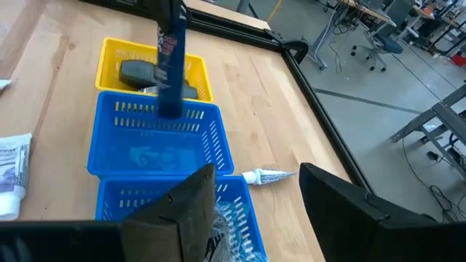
**Operator question: is the white tube at pixel (15, 145) to the gripper's left in this view? (yes/no)**
yes

**Where along the depth axis is the white tube at pixel (15, 145), counting from the camera?**
Its depth is about 0.251 m.

